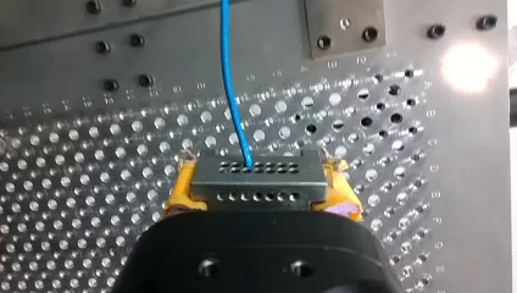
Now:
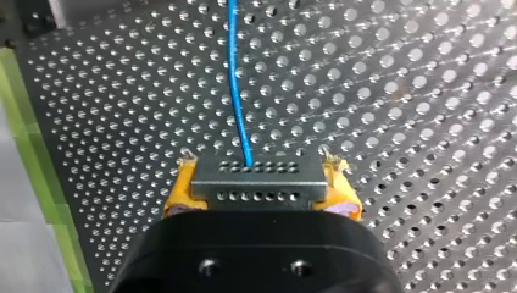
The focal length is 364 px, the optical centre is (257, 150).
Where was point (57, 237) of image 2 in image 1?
out of view
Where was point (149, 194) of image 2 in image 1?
out of view
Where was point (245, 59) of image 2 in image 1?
out of view
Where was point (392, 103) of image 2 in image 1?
[49, 257]
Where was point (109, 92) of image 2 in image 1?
out of view
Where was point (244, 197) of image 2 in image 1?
moved
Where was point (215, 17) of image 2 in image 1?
out of view
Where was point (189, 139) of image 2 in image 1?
out of view
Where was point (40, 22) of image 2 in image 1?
out of view
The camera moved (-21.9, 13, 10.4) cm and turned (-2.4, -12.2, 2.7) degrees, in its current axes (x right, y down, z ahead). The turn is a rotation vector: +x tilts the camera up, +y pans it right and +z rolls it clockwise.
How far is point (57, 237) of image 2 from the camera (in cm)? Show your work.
Same point in image 1: out of view, so can't triangulate
Estimated depth ≈ 48.3 cm
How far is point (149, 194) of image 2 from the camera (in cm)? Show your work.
Same point in image 1: out of view, so can't triangulate
Estimated depth ≈ 40.5 cm
